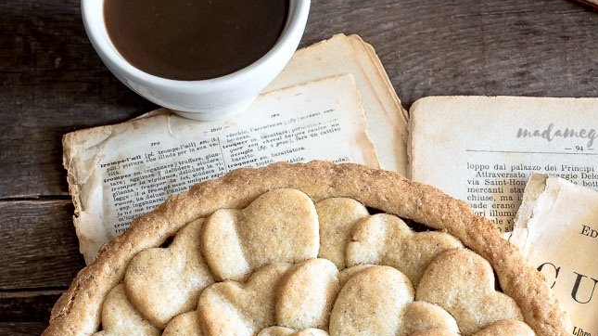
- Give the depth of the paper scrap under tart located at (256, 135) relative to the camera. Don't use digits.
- sixty-five centimetres
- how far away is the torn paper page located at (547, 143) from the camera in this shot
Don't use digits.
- sixty-five centimetres
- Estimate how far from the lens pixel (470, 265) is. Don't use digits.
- fifty-seven centimetres
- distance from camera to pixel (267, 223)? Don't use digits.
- fifty-eight centimetres
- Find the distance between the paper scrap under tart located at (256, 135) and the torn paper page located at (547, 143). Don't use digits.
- twelve centimetres
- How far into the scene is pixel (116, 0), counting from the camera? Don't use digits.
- sixty-two centimetres
